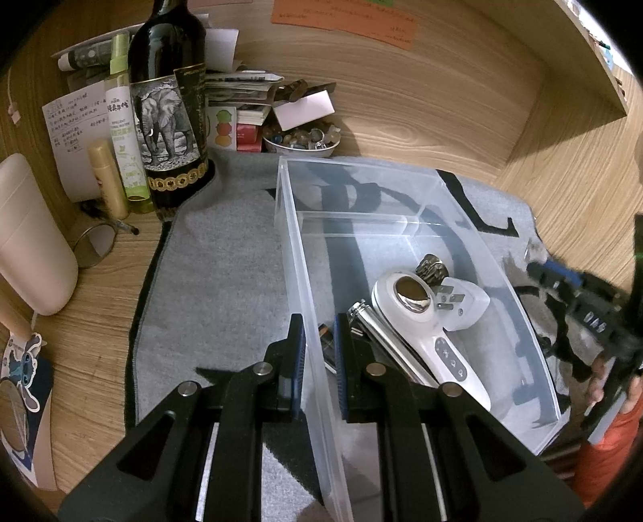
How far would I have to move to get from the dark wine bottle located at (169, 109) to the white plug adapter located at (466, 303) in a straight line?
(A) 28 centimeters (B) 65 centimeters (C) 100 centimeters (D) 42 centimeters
(A) 28 centimeters
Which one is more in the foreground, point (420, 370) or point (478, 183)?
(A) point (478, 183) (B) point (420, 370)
(B) point (420, 370)
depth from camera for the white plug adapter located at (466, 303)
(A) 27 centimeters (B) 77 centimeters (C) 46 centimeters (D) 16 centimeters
(D) 16 centimeters
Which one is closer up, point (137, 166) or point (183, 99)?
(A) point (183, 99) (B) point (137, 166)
(A) point (183, 99)
